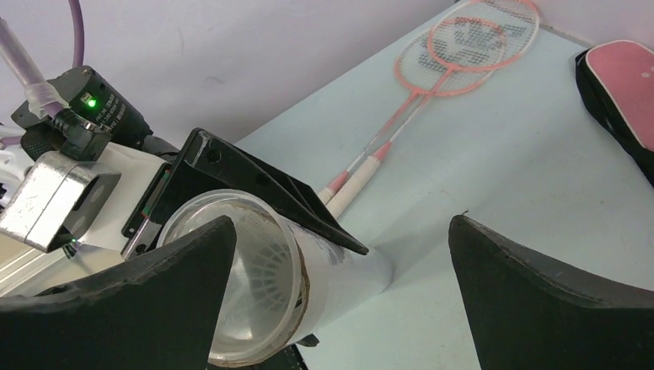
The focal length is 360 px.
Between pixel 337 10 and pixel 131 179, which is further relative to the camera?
pixel 337 10

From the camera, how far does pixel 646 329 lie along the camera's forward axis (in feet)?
0.165

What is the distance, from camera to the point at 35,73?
17.5cm

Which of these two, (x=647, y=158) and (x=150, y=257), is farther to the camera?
(x=647, y=158)

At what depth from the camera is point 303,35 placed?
2.420 ft

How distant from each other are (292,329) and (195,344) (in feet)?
0.124

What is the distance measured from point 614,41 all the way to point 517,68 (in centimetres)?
15.7

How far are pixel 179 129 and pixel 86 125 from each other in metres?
0.603

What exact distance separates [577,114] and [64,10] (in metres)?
0.799

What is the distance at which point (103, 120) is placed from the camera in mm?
239

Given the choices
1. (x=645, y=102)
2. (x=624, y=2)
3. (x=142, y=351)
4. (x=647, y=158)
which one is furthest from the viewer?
(x=624, y=2)

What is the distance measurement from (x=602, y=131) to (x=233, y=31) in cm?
64.2

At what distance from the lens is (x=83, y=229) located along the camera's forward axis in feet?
0.643

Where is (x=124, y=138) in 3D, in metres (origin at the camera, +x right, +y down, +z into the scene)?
(-0.139, -0.032, 0.254)

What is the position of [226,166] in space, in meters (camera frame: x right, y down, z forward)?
(-0.058, -0.011, 0.212)

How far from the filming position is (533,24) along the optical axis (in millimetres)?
690

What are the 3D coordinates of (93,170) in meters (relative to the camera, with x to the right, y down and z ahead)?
(-0.109, -0.007, 0.174)

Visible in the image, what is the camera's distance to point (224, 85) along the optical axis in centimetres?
72.6

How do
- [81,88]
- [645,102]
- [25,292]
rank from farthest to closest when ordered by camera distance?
[25,292]
[645,102]
[81,88]

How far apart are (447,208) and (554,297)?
49.1cm

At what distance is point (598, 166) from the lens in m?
0.508

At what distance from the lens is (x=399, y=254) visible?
527mm

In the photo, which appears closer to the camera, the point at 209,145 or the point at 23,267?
the point at 209,145
